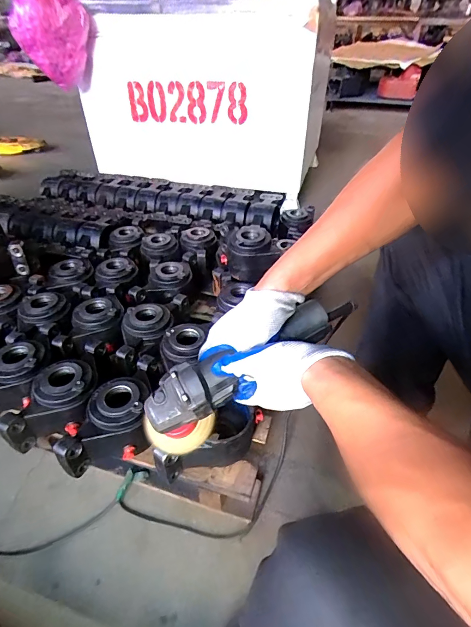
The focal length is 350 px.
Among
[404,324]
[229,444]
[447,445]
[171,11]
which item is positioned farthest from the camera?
[171,11]

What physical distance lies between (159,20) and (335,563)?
177.5 cm

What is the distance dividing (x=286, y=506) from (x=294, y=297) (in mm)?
444

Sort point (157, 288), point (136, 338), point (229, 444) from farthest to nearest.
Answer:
point (157, 288) > point (136, 338) > point (229, 444)

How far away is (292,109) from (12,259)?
1.24 metres

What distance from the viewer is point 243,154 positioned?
162.9 centimetres

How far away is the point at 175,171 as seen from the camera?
1679mm

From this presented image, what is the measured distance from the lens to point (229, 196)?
50.66 inches

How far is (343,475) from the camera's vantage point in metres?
0.69

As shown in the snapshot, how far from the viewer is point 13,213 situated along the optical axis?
3.788 feet

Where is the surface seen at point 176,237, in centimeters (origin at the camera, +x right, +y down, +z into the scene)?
(-17.7, -23.0, 108.9)

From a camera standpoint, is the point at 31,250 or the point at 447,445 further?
the point at 31,250

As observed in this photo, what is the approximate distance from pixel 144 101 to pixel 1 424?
57.76 inches

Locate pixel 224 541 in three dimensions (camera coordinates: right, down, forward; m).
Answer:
(-0.019, 0.402, 0.603)

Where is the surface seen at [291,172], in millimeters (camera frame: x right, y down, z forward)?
(257, -638, 1640)

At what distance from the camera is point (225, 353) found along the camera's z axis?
44.7cm

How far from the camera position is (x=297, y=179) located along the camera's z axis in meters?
1.66

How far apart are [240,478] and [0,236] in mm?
1004

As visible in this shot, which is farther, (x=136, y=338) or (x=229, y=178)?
(x=229, y=178)

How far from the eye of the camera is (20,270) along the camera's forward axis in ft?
2.90

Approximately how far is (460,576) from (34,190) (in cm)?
252.2

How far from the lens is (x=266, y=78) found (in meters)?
1.44

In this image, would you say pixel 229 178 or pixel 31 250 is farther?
pixel 229 178
